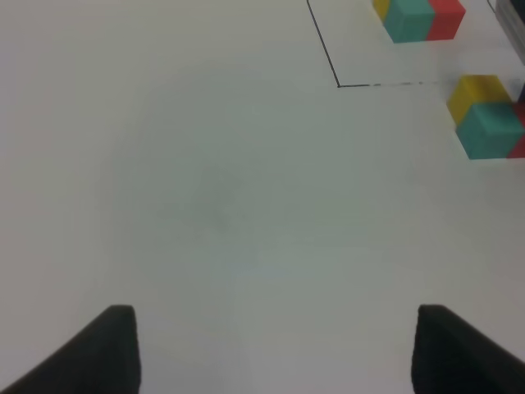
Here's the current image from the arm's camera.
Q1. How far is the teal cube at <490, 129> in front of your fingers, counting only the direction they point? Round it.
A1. About 34 centimeters.

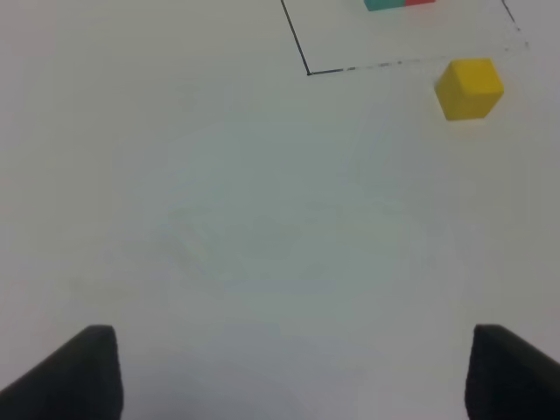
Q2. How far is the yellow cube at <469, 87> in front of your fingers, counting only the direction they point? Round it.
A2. About 36 centimeters.

